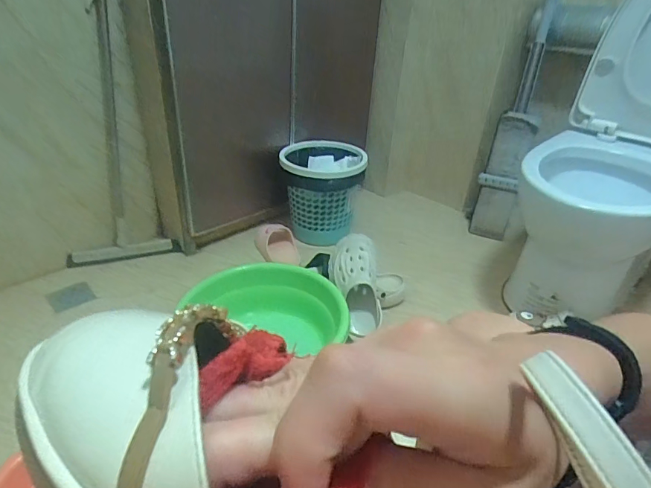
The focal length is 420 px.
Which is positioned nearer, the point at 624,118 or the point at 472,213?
the point at 624,118

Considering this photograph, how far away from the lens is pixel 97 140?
108.0 cm

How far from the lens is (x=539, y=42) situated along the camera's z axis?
4.175ft

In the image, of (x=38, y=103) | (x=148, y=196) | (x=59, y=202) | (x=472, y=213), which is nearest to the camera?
(x=38, y=103)

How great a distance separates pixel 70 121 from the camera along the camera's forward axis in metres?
1.03

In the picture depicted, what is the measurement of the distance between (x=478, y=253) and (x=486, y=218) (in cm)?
12.8

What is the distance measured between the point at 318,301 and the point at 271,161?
42.7 cm

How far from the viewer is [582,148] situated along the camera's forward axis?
1085mm

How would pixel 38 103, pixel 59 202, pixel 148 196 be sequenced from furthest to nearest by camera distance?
pixel 148 196, pixel 59 202, pixel 38 103

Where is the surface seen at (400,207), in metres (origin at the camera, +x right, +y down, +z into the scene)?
(0.262, -0.128, 1.459)

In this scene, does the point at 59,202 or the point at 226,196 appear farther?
the point at 226,196

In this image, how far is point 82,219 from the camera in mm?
1135

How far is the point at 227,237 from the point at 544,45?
1.12 metres

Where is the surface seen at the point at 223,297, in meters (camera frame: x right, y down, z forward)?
(-0.242, 0.128, 0.993)

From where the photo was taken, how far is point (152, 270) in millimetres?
1170

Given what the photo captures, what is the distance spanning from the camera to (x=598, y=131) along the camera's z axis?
1099 mm

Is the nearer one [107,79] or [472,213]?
[107,79]

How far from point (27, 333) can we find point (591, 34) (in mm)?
1748

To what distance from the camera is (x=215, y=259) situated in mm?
1248

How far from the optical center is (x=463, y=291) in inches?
46.51

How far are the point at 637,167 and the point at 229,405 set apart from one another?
4.003 ft

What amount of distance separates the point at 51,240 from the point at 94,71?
0.45 m

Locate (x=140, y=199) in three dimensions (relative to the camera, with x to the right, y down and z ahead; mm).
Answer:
(-531, -127, 1201)
